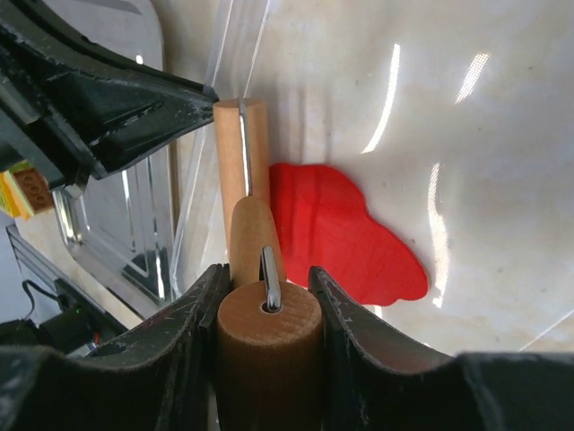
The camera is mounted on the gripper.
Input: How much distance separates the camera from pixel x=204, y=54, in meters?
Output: The depth is 0.255 m.
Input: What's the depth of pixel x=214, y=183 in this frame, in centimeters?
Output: That's 29.6 cm.
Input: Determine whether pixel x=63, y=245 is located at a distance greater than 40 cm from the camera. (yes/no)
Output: Yes
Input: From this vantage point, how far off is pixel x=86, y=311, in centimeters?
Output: That's 58.9 cm.
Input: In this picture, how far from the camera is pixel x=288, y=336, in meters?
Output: Around 0.092 m.
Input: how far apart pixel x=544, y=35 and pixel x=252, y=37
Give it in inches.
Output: About 5.8 in.
